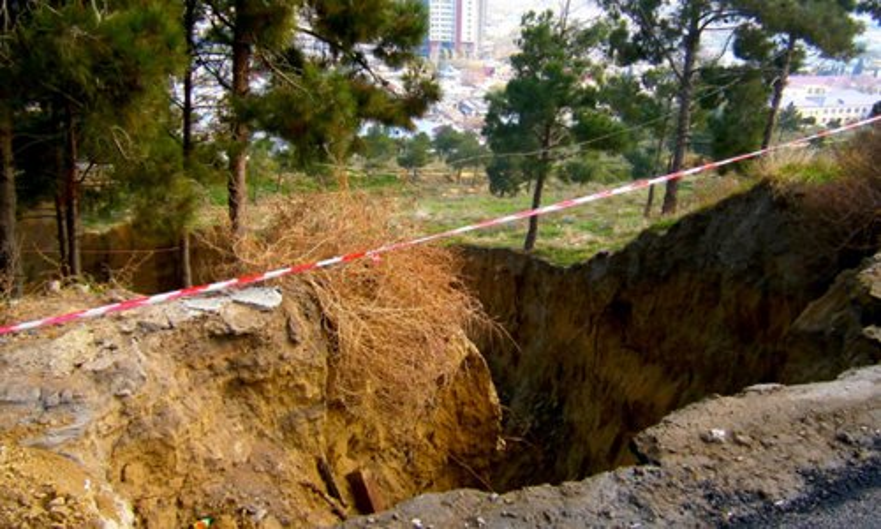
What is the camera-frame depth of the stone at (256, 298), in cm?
551.2
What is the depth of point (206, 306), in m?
5.191
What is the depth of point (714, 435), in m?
4.391
